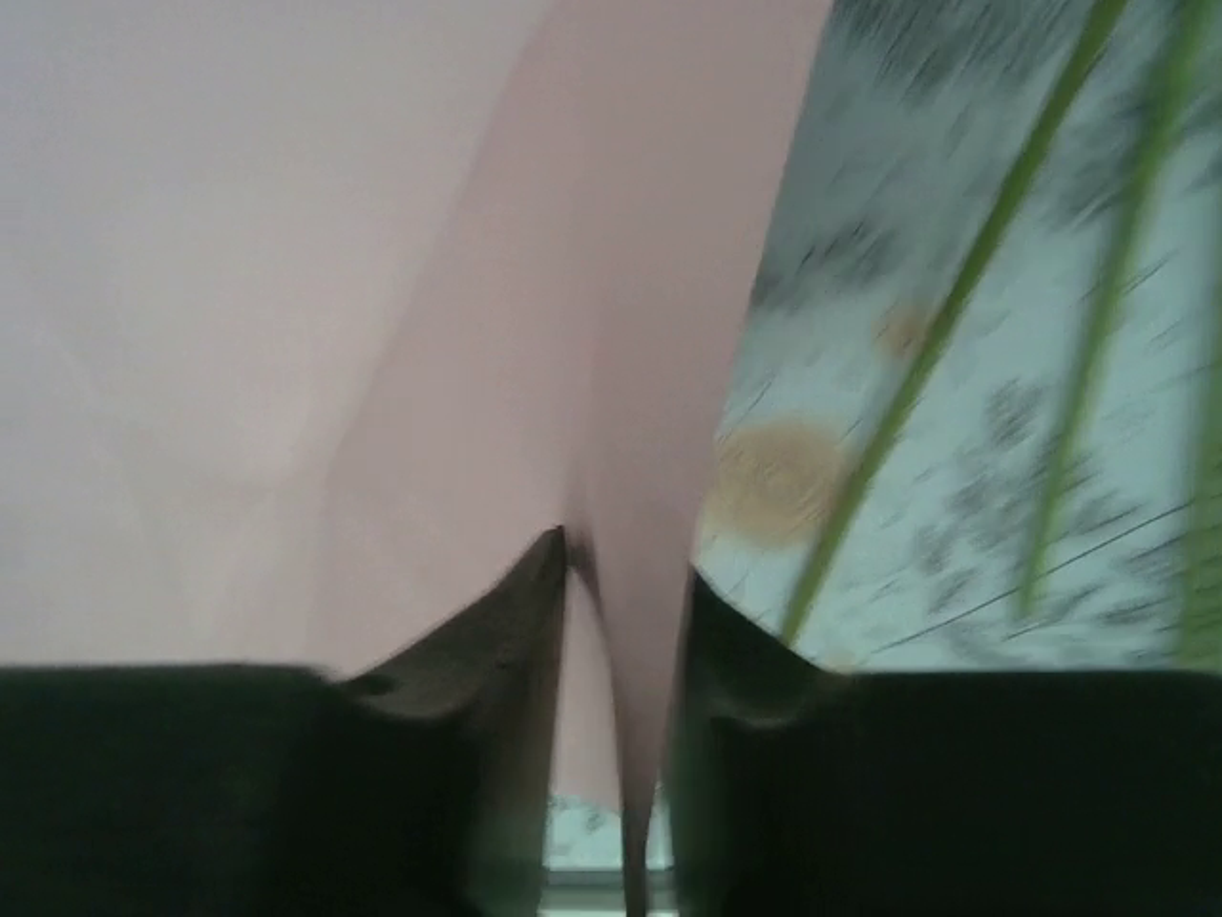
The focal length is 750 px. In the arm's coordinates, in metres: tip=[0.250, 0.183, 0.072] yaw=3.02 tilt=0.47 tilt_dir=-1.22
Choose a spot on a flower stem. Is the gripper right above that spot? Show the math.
Flower stem: pixel (863, 469)
Where the gripper would land: (660, 431)
Offset right in the picture: about 0.053 m
Offset up in the picture: about -0.007 m
Picture right, in the arm's axes = (cos(yaw), sin(yaw)) = (cos(3.02), sin(3.02)) = (-0.993, 0.121)
Picture up, in the arm's axes = (-sin(yaw), cos(yaw)) = (-0.121, -0.993)
Move = offset right * picture right + offset up * picture up = 0.053 * (-0.993, 0.121) + (-0.007) * (-0.121, -0.993) = (-0.052, 0.013) m
Goal = tip + move = (0.250, 0.183) + (-0.052, 0.013) = (0.198, 0.196) m
Distance to move = sqrt((-0.052)^2 + 0.013^2) = 0.054 m
Lined up (within 0.02 m)? 0.054 >= 0.02, so no
